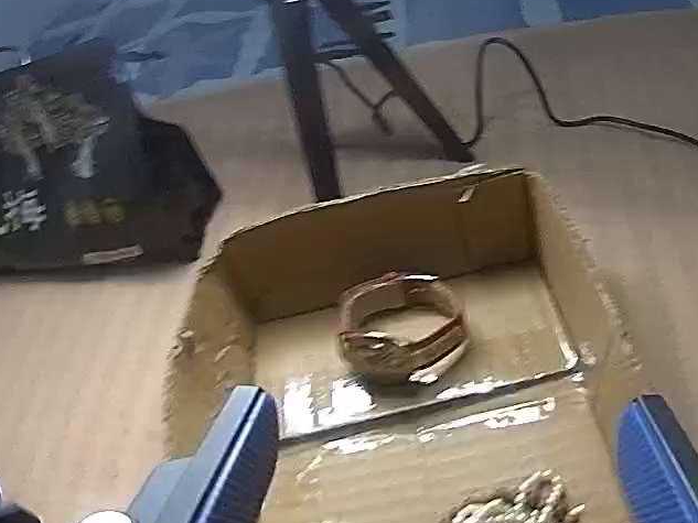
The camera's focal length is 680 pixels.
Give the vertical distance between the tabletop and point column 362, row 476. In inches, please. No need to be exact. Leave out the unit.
0
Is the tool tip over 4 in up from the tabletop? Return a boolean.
true
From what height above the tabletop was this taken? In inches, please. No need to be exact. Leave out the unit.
10
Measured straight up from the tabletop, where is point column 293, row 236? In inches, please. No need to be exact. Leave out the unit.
2
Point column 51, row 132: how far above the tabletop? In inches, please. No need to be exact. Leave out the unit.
4
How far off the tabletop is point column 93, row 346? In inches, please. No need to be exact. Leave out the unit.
0
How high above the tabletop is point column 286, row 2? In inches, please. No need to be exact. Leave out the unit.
6
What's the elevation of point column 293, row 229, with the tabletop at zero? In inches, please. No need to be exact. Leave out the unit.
2
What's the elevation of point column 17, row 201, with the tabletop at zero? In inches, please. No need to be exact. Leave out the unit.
2
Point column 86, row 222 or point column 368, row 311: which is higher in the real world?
point column 86, row 222
